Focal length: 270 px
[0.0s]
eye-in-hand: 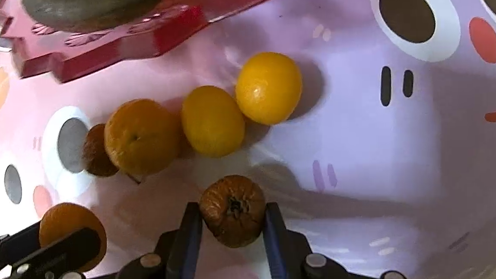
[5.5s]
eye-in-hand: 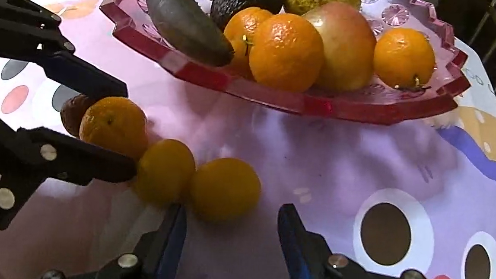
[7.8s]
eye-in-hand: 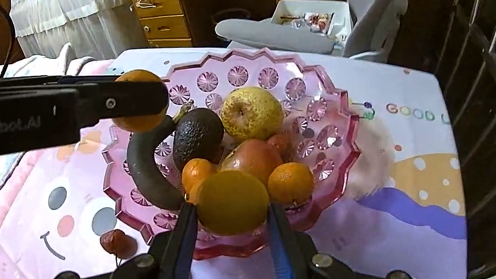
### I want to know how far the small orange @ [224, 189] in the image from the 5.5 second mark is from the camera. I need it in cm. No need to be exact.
The depth is 12 centimetres.

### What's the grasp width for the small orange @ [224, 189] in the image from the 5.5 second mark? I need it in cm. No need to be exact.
Something like 3 centimetres.

